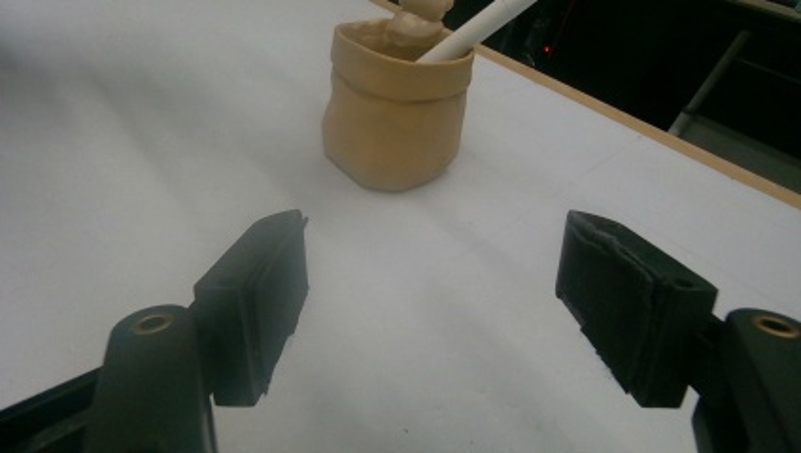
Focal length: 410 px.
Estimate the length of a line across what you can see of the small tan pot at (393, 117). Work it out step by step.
Real size ≈ 8.3 cm
Edge pixels: (379, 189), (403, 50)
Size in the image = √((403 - 379)² + (189 - 50)²) = 141 px
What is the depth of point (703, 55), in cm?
131.4
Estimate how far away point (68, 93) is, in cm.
25.7
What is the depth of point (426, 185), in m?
0.254
